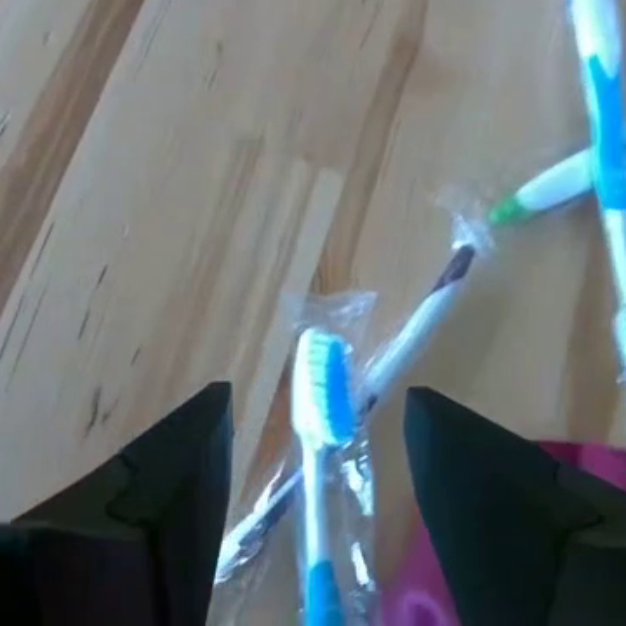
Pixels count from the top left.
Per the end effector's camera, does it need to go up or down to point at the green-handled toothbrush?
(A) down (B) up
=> B
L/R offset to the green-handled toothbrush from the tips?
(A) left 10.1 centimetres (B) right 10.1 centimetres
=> B
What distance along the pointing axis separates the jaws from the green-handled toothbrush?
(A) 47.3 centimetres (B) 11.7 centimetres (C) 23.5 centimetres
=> B
